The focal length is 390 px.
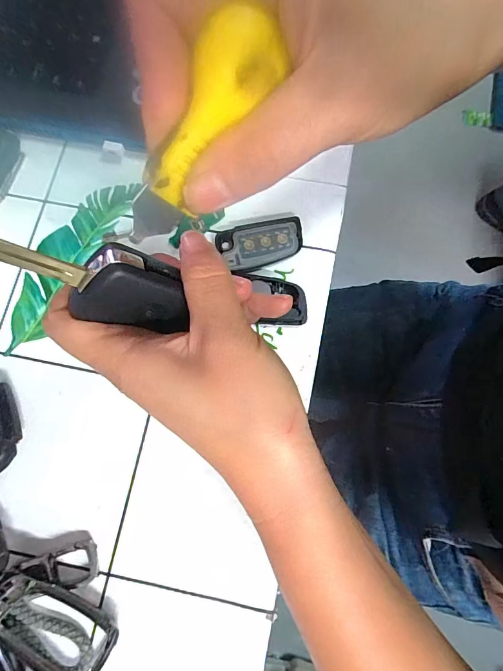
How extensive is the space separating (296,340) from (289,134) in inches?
6.82

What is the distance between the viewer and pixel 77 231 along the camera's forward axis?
29.6 cm

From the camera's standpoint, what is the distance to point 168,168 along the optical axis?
0.387 ft

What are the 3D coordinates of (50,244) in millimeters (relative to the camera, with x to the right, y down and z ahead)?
(-150, -67, 292)

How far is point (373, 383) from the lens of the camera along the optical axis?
0.38 m

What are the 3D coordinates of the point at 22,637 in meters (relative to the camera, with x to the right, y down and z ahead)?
(-0.134, 0.177, 0.219)

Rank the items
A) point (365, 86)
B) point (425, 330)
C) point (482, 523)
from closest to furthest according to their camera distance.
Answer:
point (365, 86), point (482, 523), point (425, 330)

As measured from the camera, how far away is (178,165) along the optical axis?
119 millimetres

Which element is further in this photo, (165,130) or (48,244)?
(48,244)

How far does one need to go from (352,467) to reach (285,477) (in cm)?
28.6

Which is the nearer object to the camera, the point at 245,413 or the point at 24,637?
the point at 245,413

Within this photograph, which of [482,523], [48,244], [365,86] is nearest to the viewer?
[365,86]

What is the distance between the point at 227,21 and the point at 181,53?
0.01m

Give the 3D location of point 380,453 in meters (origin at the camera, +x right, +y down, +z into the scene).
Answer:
(0.126, 0.115, 0.374)

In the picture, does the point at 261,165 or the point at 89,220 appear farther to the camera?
the point at 89,220

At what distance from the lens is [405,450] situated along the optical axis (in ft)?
1.12

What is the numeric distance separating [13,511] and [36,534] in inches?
0.83

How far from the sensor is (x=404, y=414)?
0.34 m

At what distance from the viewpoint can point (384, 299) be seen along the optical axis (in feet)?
1.41

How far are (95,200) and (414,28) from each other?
25.2 centimetres

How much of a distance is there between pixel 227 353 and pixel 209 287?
0.086ft

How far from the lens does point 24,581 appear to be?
0.21 metres

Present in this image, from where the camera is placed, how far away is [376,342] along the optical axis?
0.40 metres
